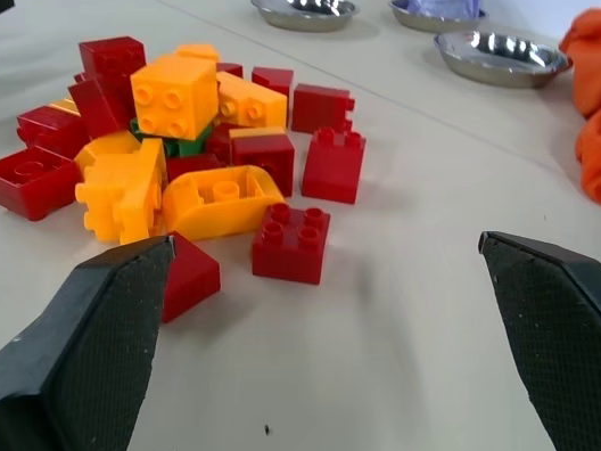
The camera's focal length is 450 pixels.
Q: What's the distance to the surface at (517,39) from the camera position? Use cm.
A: Around 49.3 centimetres
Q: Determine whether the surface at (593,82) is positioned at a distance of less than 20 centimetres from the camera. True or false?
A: False
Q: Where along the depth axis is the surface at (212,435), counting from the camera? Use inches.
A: Around 5.8 inches
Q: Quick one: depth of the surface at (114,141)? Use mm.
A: Around 243 millimetres
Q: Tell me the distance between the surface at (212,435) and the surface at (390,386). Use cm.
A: Around 6.5 centimetres
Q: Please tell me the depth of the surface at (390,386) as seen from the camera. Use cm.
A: Around 16.5 centimetres
